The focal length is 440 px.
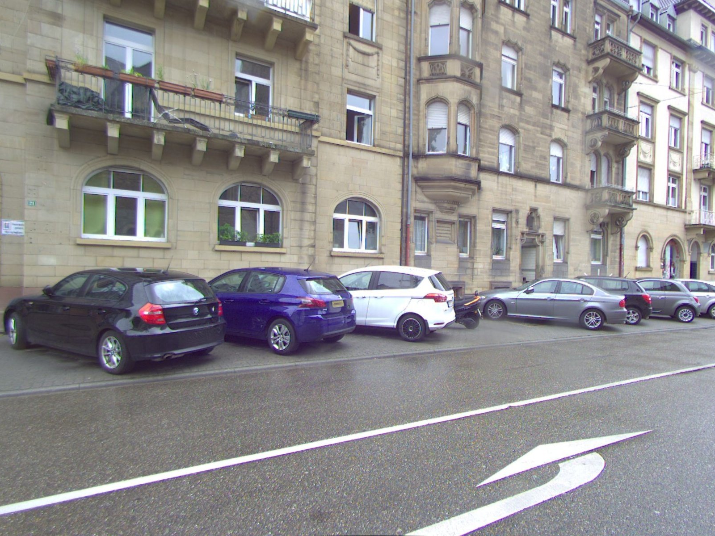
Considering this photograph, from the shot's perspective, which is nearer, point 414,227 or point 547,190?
point 414,227

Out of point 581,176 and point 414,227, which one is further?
point 581,176

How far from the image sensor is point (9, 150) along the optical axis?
10.9 m

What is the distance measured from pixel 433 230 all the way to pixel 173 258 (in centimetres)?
969

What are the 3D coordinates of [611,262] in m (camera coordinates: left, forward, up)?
(-14.11, 23.86, 0.27)

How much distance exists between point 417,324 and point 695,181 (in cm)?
2960

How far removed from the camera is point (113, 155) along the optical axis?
1162cm

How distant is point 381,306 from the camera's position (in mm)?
9812

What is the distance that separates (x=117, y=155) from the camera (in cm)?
1166

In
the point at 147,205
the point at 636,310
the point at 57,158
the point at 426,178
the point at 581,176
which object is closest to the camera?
the point at 57,158

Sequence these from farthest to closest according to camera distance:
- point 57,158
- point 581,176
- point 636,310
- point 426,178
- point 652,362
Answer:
point 581,176 > point 426,178 > point 636,310 > point 57,158 > point 652,362

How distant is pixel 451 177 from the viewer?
16581mm

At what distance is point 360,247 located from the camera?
1608 centimetres

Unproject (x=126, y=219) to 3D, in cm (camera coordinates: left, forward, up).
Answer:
(618, 1204, 125)

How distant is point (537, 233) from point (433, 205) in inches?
256

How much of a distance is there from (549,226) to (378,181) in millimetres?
9929

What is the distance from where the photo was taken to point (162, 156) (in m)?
12.2

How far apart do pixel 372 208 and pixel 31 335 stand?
37.0 ft

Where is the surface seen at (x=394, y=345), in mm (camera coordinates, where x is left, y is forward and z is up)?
(-807, 9547, -1611)

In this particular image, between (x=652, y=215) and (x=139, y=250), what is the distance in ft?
90.4

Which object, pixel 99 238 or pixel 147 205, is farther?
pixel 147 205

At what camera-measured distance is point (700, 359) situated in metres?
7.92

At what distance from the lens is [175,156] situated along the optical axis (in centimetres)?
1237
